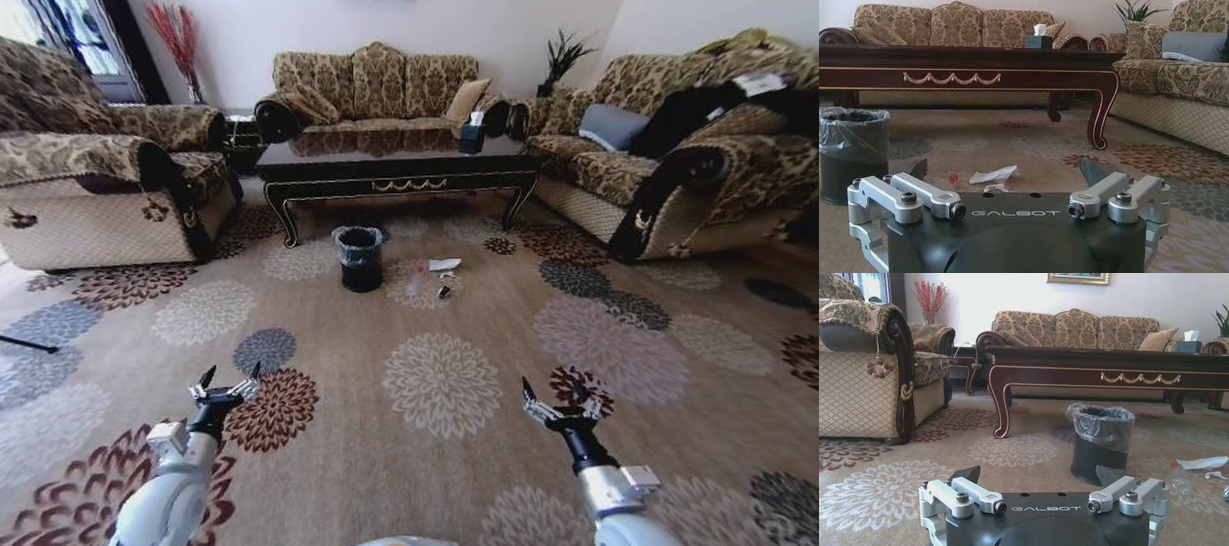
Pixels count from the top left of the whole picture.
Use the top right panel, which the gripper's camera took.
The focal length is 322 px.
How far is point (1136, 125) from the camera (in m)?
2.24
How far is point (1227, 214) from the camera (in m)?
0.98
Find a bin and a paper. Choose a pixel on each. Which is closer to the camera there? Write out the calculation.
Bin: at (854, 150), depth ≈ 97.5 cm
Paper: at (992, 175), depth ≈ 116.9 cm
Compare the depths: 97.5 < 116.9
Closer to the camera: bin
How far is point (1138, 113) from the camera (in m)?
2.10
